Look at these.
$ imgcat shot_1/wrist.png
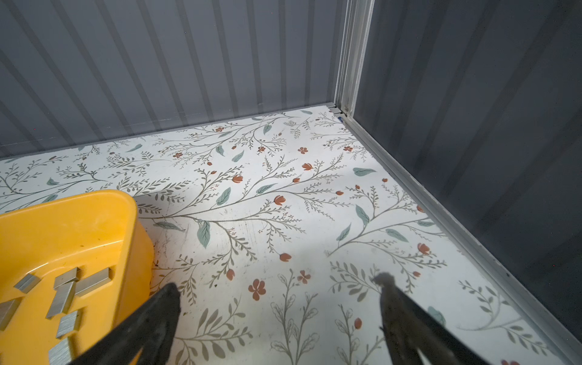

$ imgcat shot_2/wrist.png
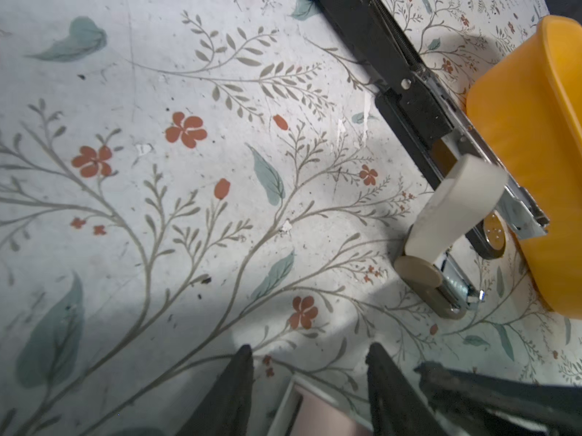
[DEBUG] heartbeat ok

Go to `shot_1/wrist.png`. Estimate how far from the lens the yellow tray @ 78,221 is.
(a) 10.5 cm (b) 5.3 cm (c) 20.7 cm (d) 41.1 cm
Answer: c
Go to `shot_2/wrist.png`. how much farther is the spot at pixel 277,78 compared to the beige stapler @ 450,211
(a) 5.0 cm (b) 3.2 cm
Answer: a
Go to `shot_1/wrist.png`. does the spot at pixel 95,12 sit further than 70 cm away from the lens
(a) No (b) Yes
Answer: a
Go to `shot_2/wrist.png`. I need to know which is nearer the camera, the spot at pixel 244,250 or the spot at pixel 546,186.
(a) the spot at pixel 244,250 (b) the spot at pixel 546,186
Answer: a
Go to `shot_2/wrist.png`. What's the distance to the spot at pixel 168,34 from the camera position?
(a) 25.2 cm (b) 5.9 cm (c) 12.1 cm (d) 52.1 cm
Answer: c
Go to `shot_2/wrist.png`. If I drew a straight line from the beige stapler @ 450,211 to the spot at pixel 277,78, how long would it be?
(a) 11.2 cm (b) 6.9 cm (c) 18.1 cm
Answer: a
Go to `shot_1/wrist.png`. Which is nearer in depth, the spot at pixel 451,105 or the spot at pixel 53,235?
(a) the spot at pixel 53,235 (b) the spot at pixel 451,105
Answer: a
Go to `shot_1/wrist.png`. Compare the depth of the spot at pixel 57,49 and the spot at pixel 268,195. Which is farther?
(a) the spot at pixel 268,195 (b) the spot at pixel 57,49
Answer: b
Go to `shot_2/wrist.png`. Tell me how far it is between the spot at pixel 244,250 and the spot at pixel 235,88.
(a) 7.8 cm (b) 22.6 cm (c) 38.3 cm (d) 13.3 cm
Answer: a
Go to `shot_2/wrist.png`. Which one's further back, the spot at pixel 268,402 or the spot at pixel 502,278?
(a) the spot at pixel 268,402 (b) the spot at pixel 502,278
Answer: b
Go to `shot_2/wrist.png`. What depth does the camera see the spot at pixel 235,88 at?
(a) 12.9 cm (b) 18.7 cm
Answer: a
